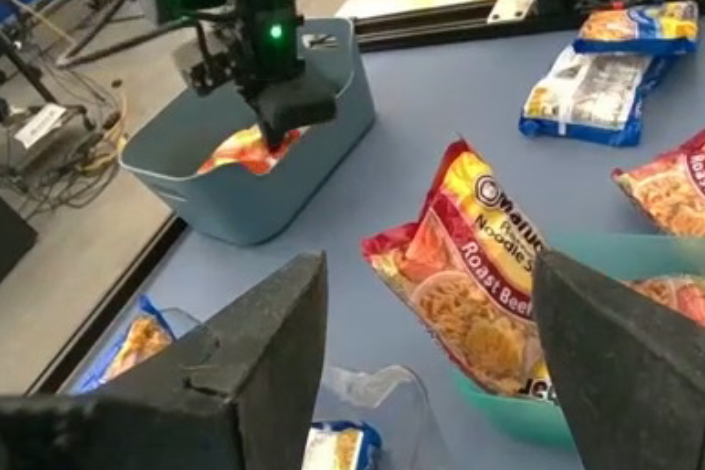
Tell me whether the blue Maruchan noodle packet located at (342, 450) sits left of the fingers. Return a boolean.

true

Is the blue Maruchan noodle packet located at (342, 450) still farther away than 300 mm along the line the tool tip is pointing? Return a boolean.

false

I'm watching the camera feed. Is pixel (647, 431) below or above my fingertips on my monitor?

below

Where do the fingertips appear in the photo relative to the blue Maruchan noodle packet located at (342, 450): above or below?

above

